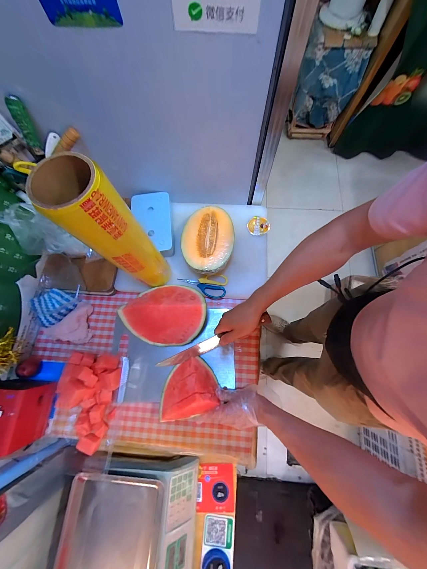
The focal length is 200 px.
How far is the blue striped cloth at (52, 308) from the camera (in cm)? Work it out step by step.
Edges: (37, 319), (75, 295)
Actual size ≈ 12.9 cm
Size in pixels = √((75 - 37)² + (319 - 295)²) = 45 px
Depth = focal length · actual size / size in pixels = 200 · 12.9 / 45 = 57.3 cm
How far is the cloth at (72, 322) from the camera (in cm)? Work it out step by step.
Edges: (42, 330), (90, 330)
Actual size ≈ 13.5 cm
Size in pixels = 90 - 42 = 48 px
Depth = focal length · actual size / size in pixels = 200 · 13.5 / 48 = 56.2 cm
